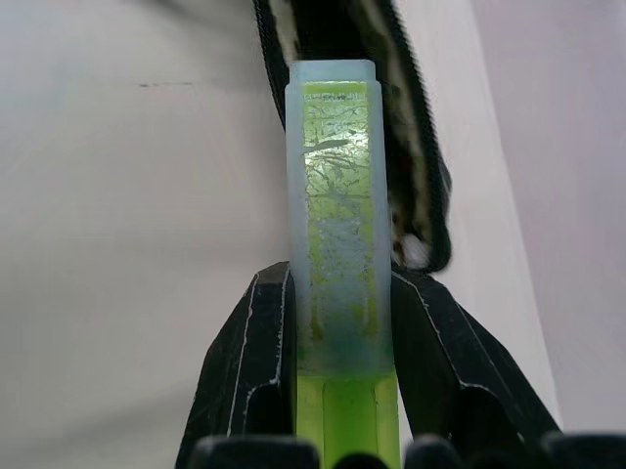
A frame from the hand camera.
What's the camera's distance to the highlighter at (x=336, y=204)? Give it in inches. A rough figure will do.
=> 3
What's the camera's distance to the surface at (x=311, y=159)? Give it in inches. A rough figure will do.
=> 4
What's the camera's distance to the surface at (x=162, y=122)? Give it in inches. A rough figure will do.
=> 6
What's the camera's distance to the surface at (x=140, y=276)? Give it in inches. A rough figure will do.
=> 5
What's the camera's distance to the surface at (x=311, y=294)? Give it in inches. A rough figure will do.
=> 3
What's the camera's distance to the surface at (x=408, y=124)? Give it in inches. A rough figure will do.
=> 5
